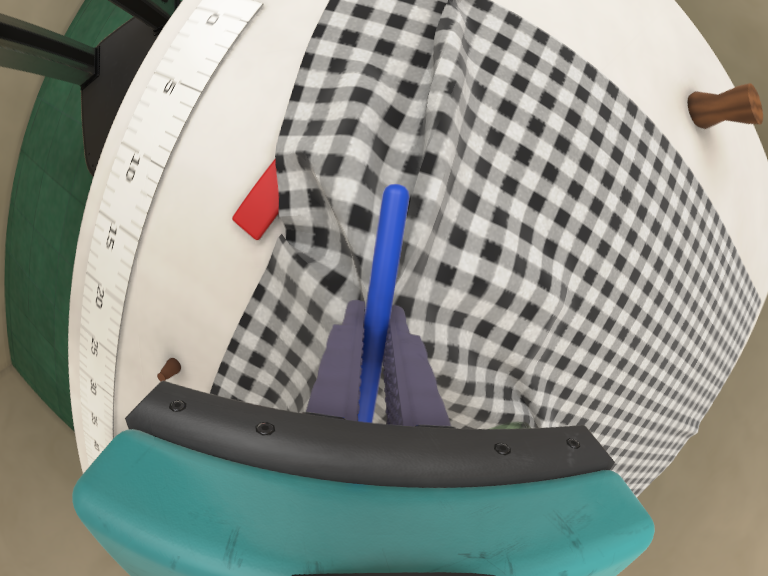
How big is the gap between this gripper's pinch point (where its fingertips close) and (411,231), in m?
0.07

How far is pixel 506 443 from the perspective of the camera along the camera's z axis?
0.233 ft

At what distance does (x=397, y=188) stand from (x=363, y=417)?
0.13 meters

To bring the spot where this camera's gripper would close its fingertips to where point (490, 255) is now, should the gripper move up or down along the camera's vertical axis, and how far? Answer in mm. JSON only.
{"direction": "up", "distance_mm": 49}

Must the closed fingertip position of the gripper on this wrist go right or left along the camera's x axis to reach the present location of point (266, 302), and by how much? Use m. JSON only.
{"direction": "left", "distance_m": 0.107}

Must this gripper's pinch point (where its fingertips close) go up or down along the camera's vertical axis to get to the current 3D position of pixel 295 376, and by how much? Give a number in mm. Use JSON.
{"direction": "down", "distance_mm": 67}

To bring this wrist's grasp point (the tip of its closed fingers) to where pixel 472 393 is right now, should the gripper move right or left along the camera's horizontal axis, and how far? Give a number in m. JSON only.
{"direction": "right", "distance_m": 0.094}

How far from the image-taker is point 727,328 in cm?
33.4

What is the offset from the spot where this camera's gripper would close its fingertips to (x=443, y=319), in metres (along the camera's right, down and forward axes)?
(0.057, 0.006, 0.055)

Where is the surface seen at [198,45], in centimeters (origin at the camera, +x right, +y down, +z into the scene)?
(-18.7, -24.5, 21.1)

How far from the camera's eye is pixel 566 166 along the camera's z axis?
0.859 feet

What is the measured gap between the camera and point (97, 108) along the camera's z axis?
586mm

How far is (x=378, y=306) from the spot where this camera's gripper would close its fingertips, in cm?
4.4

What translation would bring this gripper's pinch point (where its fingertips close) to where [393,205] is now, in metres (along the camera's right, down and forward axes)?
(0.012, -0.062, -0.054)

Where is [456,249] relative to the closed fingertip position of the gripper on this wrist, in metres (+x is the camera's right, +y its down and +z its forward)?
(0.066, -0.053, 0.046)

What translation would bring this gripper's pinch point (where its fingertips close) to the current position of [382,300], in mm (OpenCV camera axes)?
(6, -14, -43)

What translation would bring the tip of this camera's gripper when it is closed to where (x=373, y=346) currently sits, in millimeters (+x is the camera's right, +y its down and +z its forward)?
(1, 11, -37)

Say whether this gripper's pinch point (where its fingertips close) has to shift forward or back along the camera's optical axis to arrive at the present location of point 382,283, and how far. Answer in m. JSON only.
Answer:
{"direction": "back", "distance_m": 0.045}
